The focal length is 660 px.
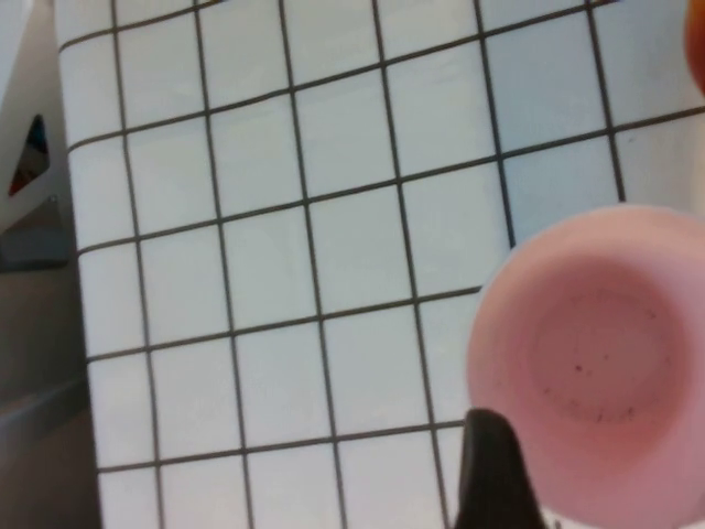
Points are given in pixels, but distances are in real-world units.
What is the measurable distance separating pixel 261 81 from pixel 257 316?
97 mm

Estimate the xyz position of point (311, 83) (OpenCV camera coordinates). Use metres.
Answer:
(-0.013, -0.076, 0.268)

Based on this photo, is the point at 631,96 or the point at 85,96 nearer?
the point at 631,96

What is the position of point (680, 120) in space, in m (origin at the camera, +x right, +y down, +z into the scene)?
(0.114, -0.051, 0.228)

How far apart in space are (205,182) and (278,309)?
0.207 ft

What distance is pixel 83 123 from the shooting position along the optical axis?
301mm

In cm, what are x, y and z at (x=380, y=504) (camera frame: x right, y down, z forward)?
(1.4, 8.7, 25.0)

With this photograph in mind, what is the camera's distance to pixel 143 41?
0.29 m

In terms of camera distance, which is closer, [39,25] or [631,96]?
[631,96]

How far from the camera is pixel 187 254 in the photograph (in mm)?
281

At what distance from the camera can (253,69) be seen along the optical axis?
277 mm

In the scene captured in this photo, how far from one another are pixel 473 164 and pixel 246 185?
0.09 m

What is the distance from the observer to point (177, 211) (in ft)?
0.93

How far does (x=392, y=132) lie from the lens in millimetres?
258

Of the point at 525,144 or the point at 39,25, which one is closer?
the point at 525,144

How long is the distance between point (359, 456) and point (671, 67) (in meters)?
0.18

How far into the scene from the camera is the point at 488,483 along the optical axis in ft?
0.28

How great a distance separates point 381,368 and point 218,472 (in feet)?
0.27

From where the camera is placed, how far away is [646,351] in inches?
8.97

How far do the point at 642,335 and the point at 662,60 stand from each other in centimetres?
9.4

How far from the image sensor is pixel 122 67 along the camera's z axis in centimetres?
29.6
